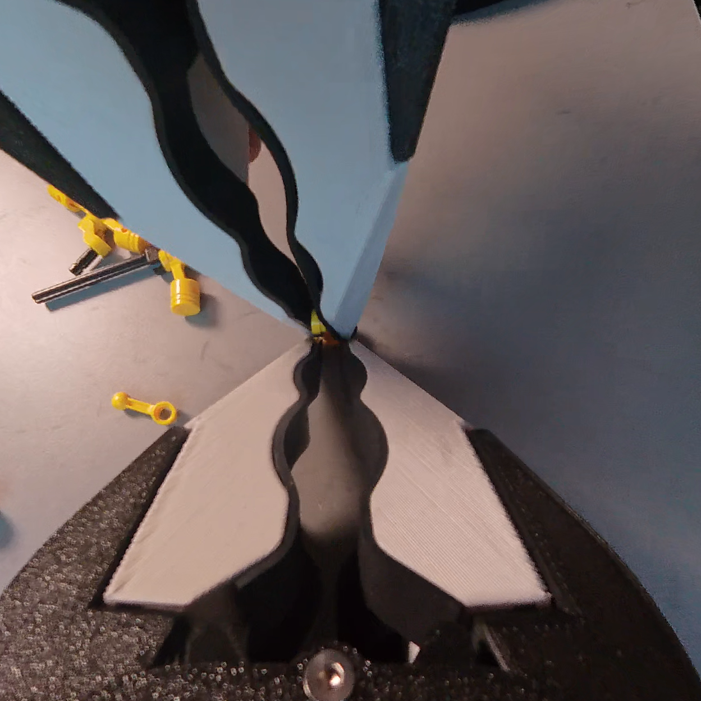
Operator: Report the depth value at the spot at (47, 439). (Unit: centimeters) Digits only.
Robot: 14.7
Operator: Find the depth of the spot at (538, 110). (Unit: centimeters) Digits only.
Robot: 18.8
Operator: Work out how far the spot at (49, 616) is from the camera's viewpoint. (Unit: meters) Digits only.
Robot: 0.057
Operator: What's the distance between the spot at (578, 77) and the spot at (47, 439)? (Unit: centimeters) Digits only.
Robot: 24.0
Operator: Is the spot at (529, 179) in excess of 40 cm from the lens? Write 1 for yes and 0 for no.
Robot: 0
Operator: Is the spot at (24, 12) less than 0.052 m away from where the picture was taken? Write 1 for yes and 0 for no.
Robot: 0
